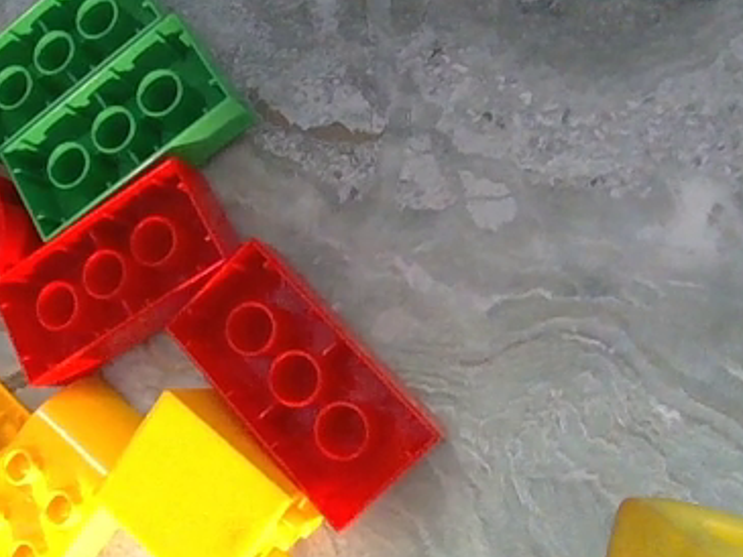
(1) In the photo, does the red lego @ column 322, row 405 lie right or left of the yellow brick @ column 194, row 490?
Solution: right
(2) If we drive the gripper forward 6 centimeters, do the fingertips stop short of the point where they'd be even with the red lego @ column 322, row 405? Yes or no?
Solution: yes
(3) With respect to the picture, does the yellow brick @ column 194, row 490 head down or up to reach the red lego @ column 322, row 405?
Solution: up
